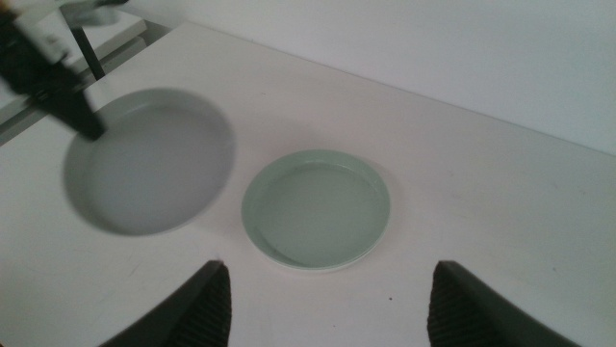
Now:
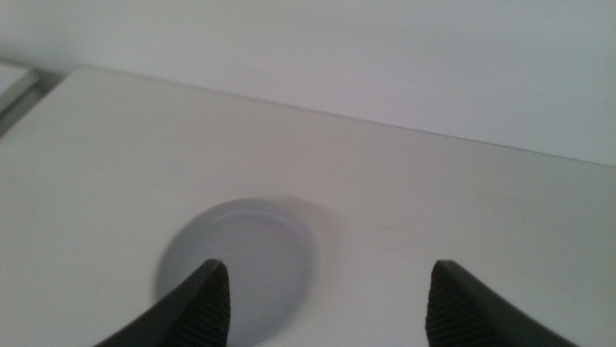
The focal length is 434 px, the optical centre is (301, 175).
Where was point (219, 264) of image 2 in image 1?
on the gripper
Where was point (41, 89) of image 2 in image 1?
[147, 38]
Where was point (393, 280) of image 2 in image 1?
[455, 243]
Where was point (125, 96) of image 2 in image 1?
[224, 52]
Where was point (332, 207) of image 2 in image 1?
[404, 172]
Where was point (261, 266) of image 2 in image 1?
[331, 210]
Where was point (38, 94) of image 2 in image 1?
[144, 42]
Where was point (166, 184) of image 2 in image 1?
[253, 129]
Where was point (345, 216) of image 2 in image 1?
[416, 181]
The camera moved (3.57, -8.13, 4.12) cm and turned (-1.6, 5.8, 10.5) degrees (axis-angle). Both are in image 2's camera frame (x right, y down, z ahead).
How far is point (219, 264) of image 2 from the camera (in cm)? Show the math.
Same point in image 1: it moves with the camera, so can't triangulate
Depth by eye ≈ 11.0 cm
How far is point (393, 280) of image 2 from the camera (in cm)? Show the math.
Same point in image 1: (455, 243)
Lens distortion: small
With the camera's turn undone = (455, 243) rotated by (1.6, -5.8, -10.5) degrees = (415, 205)
Disparity in y = 205 - 280 = -75 px
Pixels from centre = 205 - 175 = 30 px
Depth = (focal length * move down - pixels from centre * move ahead) / disparity = (434 * (-8.13) - 30 * 4.12) / (-75) = (-3528.42 - 123.6) / (-75) = -3652.02 / (-75) = 48.7 cm
